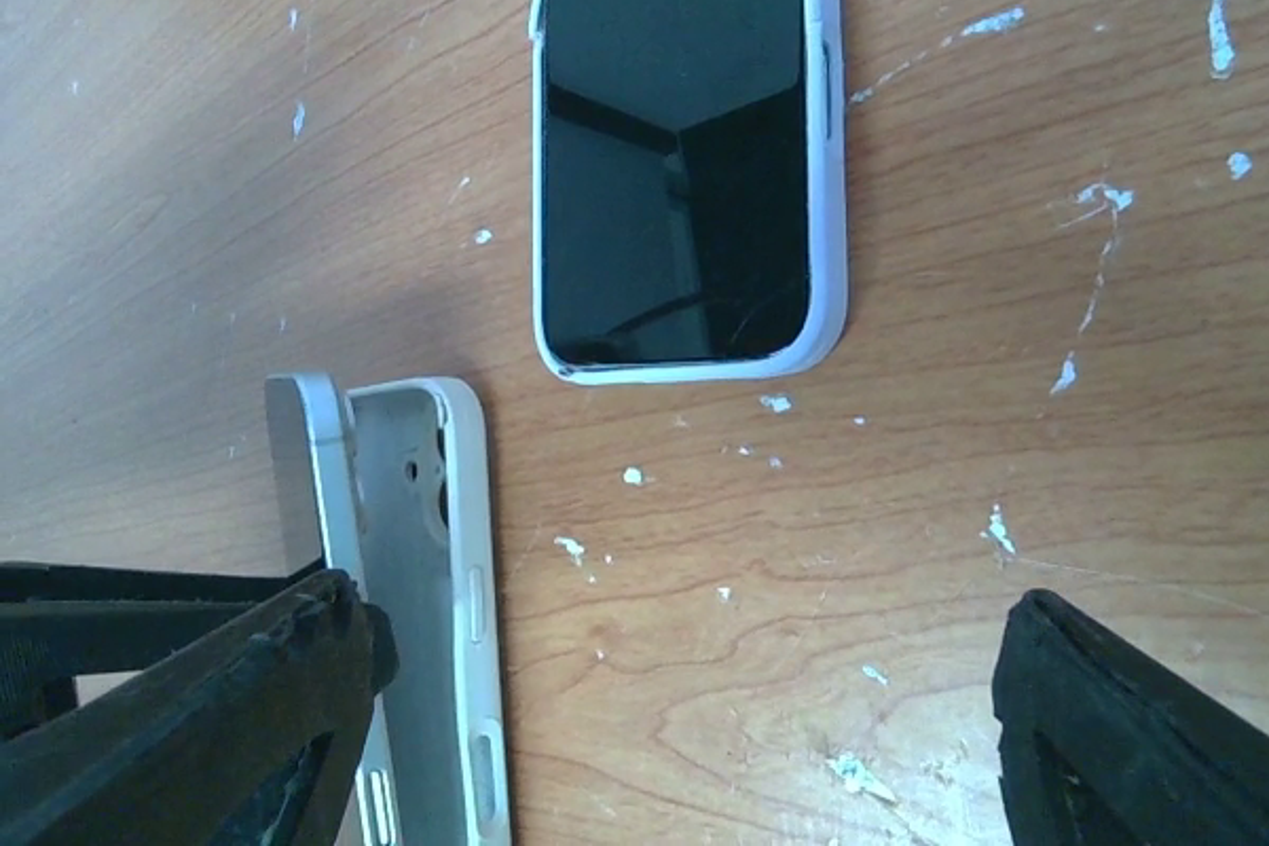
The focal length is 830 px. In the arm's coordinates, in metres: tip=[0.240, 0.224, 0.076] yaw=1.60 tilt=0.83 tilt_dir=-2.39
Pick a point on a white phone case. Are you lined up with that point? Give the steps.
White phone case: pixel (830, 286)
Going straight down, the gripper lands at: (911, 543)
Gap right in the image ≈ -0.009 m
Gap up in the image ≈ 0.046 m
Image right, in the arm's axes = (cos(yaw), sin(yaw)) = (cos(1.60), sin(1.60)) = (-0.029, 1.000)
Image up, in the arm's axes = (-sin(yaw), cos(yaw)) = (-1.000, -0.029)
Move = gap right * image right + gap up * image up = -0.009 * (-0.029, 1.000) + 0.046 * (-1.000, -0.029) = (-0.046, -0.010) m
New position = tip + move = (0.240, 0.224) + (-0.046, -0.010) = (0.194, 0.214) m
Distance to move = sqrt((-0.046)^2 + (-0.010)^2) = 0.047 m
Lined up (within 0.02 m)? 0.047 >= 0.02, so no
